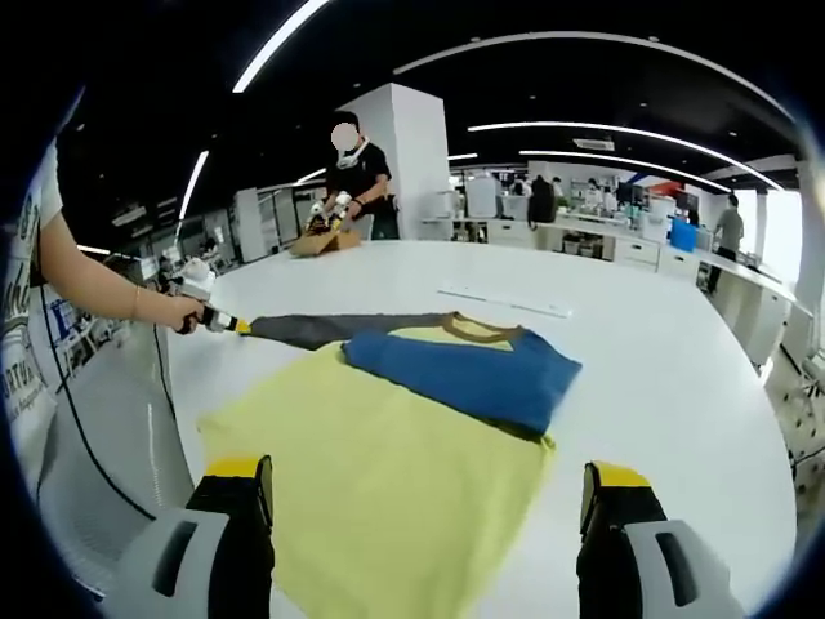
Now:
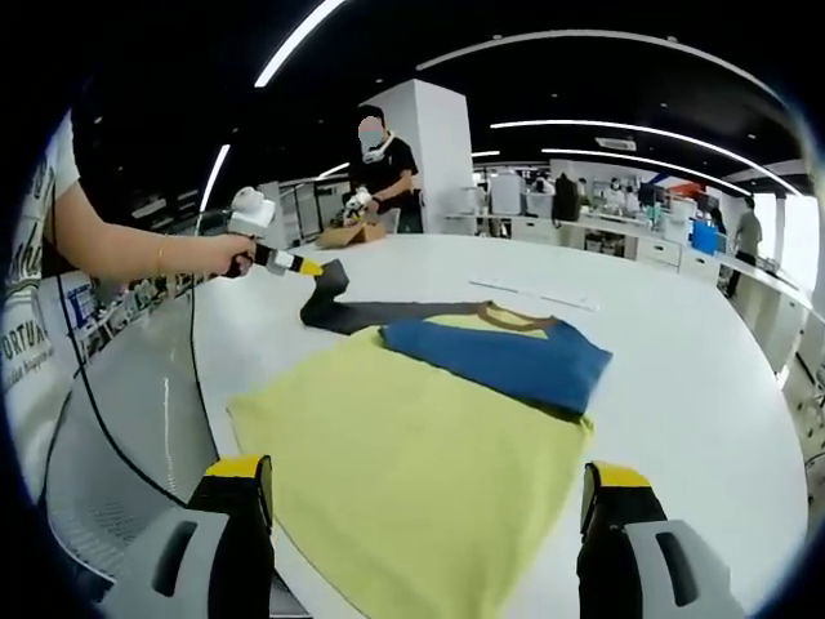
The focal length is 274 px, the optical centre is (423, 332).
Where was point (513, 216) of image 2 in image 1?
[489, 219]
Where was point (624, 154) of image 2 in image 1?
[602, 154]
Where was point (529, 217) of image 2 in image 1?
[505, 220]
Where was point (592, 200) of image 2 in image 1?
[570, 201]
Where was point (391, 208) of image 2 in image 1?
[365, 214]
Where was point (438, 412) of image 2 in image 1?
[396, 431]
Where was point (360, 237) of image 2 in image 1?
[333, 245]
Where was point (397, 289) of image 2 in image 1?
[365, 300]
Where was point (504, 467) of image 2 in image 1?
[459, 489]
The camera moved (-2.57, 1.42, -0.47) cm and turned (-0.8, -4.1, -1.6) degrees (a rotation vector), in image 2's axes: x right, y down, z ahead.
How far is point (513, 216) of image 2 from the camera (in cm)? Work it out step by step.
Match in image 1: (489, 219)
Lens distortion: too large to triangulate
Estimated depth ≈ 224.8 cm
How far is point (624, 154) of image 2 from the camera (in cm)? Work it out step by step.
Match in image 1: (602, 154)
Lens distortion: too large to triangulate
Estimated depth ≈ 364.7 cm
